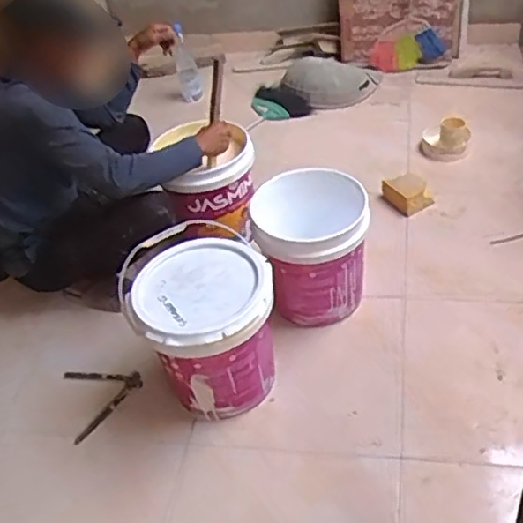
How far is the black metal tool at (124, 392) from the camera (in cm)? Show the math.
Opposite edges: (64, 379), (142, 379)
Real size parallel to the image plane ≈ 20.2 cm
Apparent size = 142 - 64 = 78 px
Focal length ≈ 630 px
Distance = focal length × real size / apparent size = 630 × 20.2 / 78 = 163.2 cm
